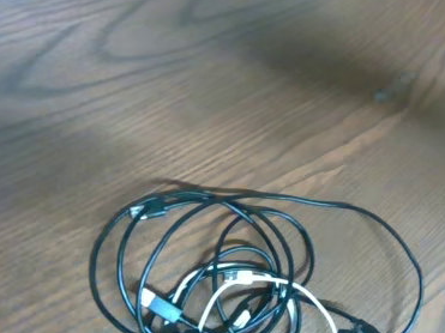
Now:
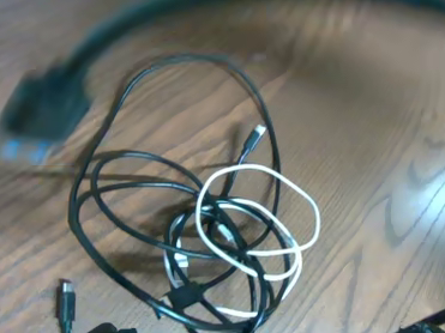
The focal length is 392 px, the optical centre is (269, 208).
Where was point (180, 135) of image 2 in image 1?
[306, 157]
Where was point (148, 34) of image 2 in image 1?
[289, 75]
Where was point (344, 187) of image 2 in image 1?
out of view
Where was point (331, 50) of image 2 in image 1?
out of view
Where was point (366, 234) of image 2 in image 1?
out of view
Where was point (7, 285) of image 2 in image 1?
[171, 254]
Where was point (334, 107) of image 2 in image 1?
out of view
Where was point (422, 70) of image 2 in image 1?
out of view
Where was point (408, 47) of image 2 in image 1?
out of view
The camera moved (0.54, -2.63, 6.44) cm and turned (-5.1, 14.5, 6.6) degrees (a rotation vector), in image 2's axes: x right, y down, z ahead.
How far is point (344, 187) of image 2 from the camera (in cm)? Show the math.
Match in image 1: out of view, so can't triangulate
Depth ≈ 44.3 cm
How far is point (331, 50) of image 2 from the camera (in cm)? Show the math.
Match in image 1: out of view, so can't triangulate
Depth ≈ 49.5 cm
